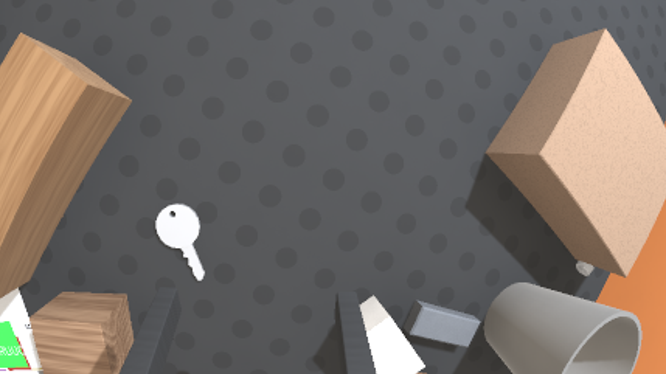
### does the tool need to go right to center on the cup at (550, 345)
yep

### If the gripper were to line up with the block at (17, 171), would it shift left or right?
left

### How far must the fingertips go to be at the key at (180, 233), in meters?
0.133 meters

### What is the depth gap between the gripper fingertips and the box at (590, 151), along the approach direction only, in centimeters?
9.7 centimeters

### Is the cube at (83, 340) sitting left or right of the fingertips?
left

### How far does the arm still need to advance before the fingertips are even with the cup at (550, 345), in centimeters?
3.5 centimeters

